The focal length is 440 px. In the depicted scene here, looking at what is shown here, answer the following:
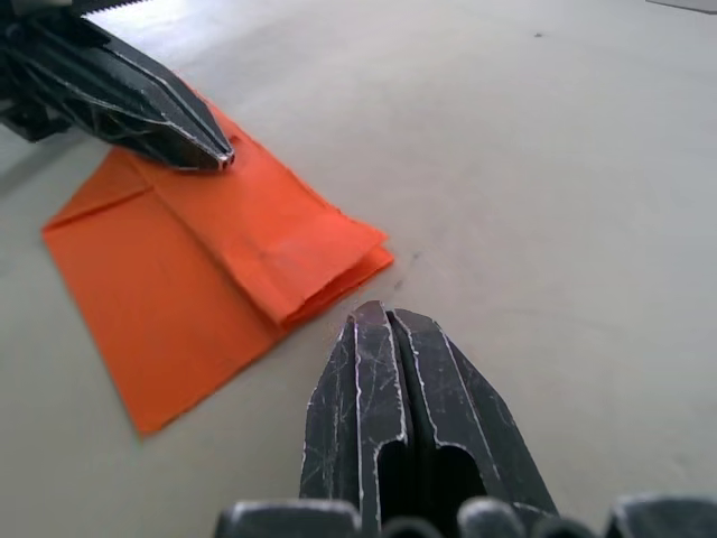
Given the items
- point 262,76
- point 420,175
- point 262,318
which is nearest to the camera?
point 262,318

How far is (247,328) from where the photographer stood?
11.4 centimetres

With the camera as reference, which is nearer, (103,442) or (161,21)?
(103,442)

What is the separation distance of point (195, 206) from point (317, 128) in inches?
2.30

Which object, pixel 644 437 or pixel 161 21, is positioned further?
pixel 161 21

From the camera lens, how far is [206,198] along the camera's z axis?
0.145m

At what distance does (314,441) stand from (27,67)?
0.157 m

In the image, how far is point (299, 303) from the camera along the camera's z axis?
11.3 centimetres

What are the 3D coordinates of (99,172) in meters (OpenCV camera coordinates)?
(-0.098, -0.035, 0.164)

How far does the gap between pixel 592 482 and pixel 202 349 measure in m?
0.094

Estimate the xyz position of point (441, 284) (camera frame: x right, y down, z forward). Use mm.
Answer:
(23, 5, 123)

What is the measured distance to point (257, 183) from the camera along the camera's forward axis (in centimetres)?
15.0

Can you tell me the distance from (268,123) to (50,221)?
86 mm

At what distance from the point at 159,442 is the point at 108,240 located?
72mm

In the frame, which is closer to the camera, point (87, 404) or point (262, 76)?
point (87, 404)

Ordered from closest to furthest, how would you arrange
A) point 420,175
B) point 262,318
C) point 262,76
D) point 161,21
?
point 262,318 < point 420,175 < point 262,76 < point 161,21

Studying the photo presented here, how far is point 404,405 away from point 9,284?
13.8 cm

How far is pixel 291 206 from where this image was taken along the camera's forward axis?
14.1 cm

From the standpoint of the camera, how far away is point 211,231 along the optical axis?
0.135 metres

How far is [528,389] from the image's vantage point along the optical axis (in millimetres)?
102

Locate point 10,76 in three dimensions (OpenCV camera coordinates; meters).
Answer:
(-0.118, -0.064, 0.146)

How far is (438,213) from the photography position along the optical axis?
0.139m

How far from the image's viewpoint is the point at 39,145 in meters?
0.179
